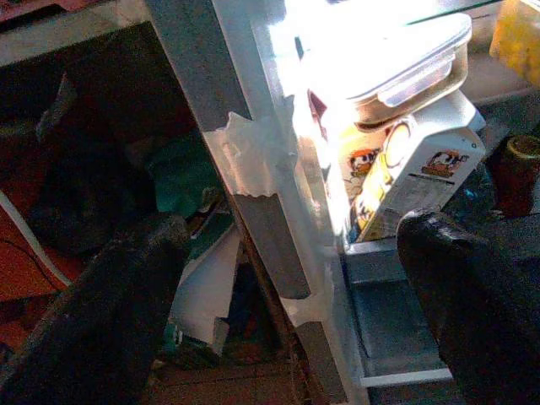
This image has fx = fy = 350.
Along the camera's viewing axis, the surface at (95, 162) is forty-six centimetres out.
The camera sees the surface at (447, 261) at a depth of seven centimetres.
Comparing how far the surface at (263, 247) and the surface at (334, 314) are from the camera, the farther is the surface at (334, 314).
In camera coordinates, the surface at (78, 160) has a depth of forty-six centimetres.
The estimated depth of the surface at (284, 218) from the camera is eighteen centimetres.
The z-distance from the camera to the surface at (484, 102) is thirty-four centimetres.
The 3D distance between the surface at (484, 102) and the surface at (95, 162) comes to forty-seven centimetres.
